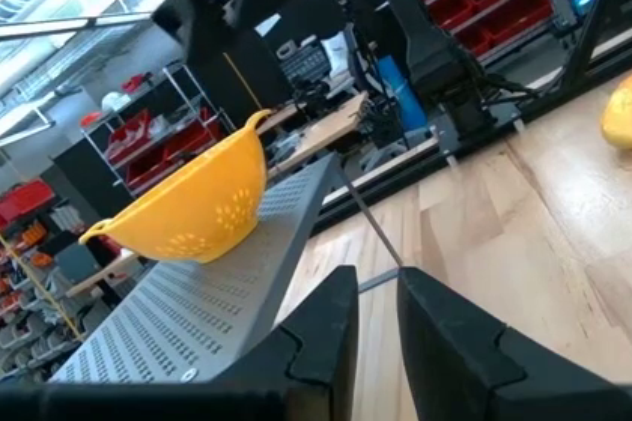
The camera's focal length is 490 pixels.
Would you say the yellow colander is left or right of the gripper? Left, as far as I can tell.
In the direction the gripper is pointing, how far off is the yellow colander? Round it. Approx. 24 cm.
